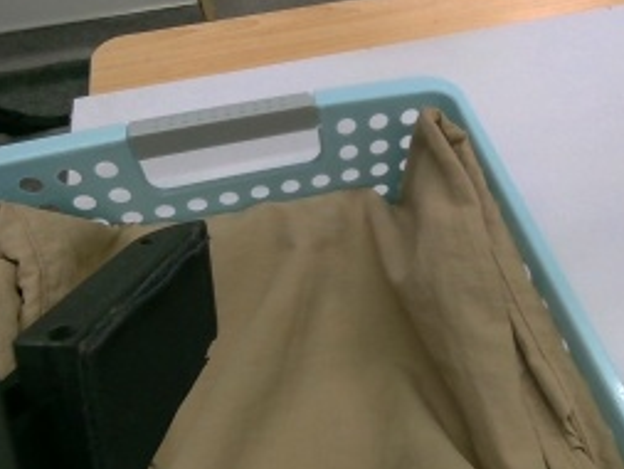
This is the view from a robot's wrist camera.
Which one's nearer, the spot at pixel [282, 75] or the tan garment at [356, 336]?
tan garment at [356, 336]
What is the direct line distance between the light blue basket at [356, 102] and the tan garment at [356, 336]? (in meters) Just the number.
0.102
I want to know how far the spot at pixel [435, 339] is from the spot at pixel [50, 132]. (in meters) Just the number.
1.246
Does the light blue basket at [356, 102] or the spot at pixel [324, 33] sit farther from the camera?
spot at pixel [324, 33]
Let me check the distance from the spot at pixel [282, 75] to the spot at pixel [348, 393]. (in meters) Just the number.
0.239
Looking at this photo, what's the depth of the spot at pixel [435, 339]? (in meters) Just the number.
0.180
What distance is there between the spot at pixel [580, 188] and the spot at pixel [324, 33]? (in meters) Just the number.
0.242
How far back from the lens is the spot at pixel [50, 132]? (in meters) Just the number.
1.239
